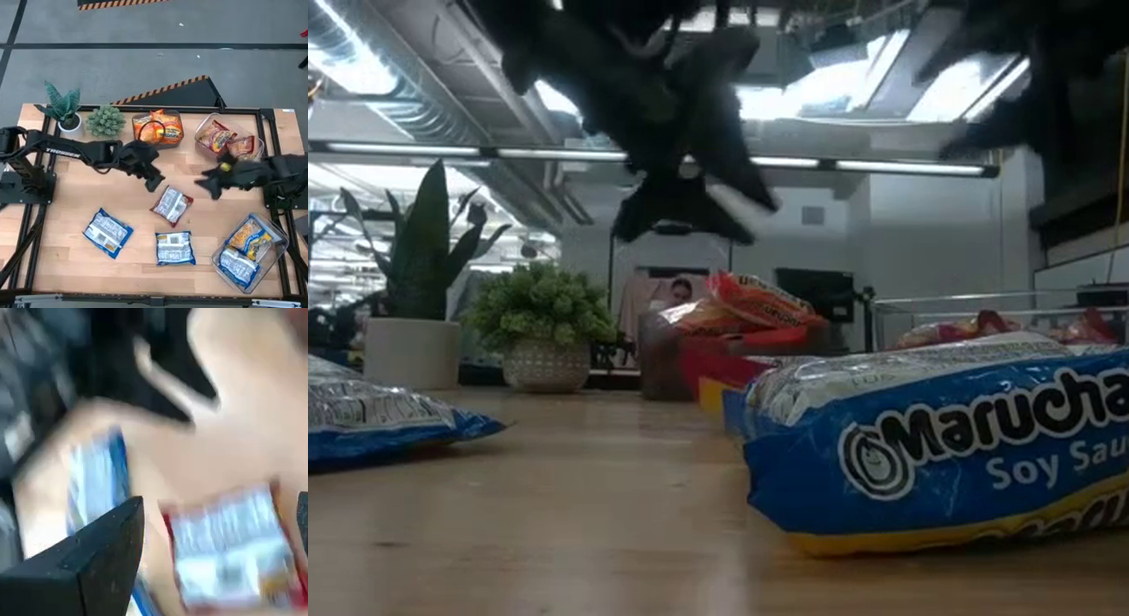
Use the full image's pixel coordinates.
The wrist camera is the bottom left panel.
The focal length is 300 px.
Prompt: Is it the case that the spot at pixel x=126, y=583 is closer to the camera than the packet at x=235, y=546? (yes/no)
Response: Yes

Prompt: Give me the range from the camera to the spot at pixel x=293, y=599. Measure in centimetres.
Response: 24.7 centimetres

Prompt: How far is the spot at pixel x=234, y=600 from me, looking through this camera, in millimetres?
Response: 258 millimetres

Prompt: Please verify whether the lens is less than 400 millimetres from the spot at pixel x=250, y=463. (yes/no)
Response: Yes

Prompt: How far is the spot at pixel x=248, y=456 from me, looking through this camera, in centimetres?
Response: 34.4 centimetres

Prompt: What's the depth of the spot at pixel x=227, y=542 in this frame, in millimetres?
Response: 278 millimetres

